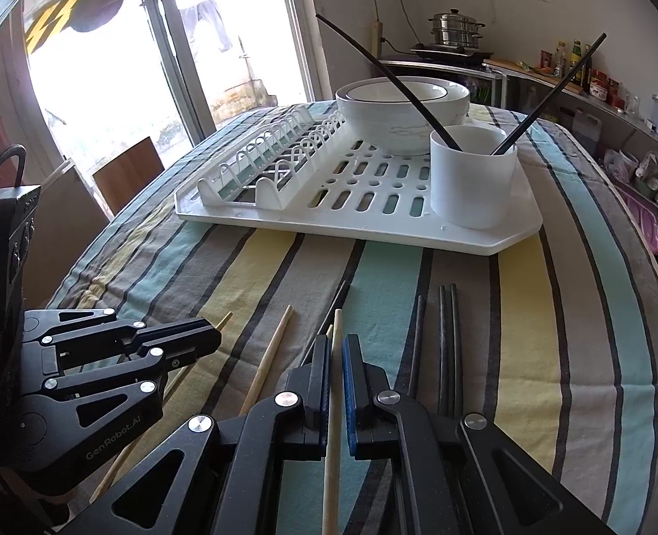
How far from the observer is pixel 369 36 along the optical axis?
3.621ft

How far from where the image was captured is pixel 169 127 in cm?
98.0

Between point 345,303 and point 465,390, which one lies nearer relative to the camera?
point 465,390

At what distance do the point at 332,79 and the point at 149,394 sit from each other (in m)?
1.493

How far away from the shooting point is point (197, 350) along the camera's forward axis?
147 mm

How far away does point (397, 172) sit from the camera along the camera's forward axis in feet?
0.895

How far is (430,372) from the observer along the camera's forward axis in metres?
0.139

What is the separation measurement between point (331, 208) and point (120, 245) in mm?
292

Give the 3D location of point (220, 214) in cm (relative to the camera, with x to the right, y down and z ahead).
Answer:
(-11.0, -5.4, 26.5)

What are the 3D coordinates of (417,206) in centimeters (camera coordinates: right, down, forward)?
(7.6, -5.2, 22.6)

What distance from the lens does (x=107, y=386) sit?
0.087 m

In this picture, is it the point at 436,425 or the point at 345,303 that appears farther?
the point at 345,303

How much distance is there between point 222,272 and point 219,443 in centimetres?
17.4

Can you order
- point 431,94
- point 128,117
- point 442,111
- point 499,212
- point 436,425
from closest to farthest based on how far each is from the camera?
point 436,425 → point 499,212 → point 442,111 → point 431,94 → point 128,117

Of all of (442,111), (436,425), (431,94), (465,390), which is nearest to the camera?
(436,425)

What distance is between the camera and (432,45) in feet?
3.186

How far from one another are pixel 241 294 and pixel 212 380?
0.069 metres

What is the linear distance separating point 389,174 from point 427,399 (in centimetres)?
21.7

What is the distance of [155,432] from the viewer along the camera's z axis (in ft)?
0.437

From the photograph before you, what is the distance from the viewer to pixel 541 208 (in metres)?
0.211

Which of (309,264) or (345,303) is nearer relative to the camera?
(345,303)

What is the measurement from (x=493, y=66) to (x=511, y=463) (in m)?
1.322

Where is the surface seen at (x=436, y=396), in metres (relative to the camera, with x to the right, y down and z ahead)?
(0.057, 0.068, 0.129)
